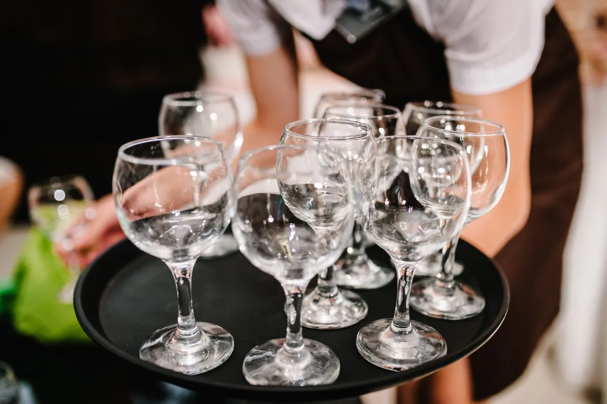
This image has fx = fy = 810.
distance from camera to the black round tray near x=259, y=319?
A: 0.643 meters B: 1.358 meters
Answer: A
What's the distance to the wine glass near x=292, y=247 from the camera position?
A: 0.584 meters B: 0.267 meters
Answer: A
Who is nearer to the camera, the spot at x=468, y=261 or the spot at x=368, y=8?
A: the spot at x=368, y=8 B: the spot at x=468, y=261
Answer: B
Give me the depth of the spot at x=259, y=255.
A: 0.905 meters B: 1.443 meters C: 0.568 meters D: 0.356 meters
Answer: C
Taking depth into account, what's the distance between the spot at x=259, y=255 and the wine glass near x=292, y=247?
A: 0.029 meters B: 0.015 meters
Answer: A
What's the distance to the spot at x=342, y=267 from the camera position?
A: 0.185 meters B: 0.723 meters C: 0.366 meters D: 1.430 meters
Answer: B
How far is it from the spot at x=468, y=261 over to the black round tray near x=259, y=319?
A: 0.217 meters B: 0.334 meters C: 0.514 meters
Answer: A
